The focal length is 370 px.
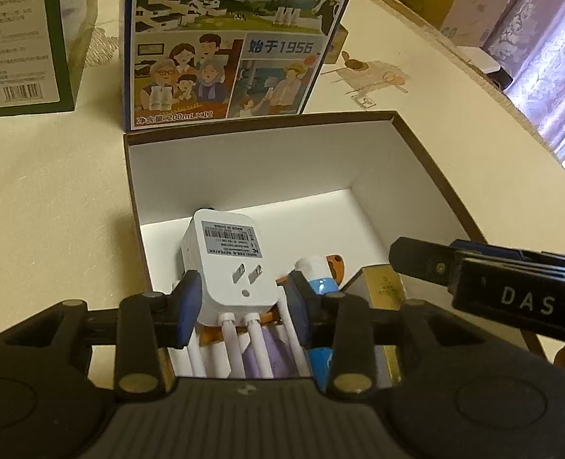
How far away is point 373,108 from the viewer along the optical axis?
532 millimetres

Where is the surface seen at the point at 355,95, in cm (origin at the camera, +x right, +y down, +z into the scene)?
(11.7, -20.6, 53.6)

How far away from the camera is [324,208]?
0.39 meters

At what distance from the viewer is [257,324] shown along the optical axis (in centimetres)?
25.6

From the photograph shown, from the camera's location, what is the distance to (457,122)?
0.60 metres

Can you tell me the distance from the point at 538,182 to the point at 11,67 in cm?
86.3

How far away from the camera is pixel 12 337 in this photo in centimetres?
6.7

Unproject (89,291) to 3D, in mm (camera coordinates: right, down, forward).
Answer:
(-161, 56, 275)

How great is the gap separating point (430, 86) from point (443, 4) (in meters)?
0.43

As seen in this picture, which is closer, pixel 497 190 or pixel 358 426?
pixel 358 426

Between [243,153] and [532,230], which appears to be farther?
[532,230]

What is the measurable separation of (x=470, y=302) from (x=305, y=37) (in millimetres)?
330

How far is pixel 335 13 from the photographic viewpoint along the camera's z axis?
33.6cm

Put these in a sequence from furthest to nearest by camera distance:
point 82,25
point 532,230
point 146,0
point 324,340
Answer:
point 532,230 > point 82,25 > point 146,0 > point 324,340

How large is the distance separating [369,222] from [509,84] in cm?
150.1

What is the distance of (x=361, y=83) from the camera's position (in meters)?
0.56

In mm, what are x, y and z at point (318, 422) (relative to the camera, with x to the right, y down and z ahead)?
(7, 32, 55)

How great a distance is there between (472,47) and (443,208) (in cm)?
110.0

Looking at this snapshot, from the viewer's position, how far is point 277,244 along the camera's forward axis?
1.152 feet

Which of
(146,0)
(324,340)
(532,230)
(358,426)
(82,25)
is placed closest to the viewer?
(358,426)

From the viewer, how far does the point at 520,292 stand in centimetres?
10.1

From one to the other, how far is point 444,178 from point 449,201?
0.067ft
